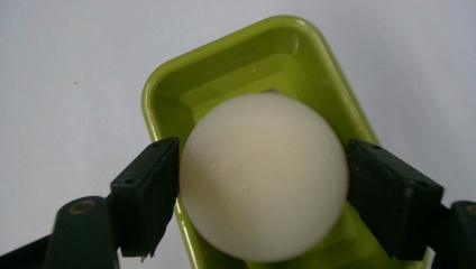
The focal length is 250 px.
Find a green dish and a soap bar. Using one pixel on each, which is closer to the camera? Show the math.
Green dish: pixel (275, 56), depth ~ 13.2 cm
Soap bar: pixel (265, 170), depth ~ 7.4 cm
Depths: 7.4 < 13.2
Answer: soap bar
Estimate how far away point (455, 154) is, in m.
0.130
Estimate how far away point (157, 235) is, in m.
0.072
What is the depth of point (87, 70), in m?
0.169
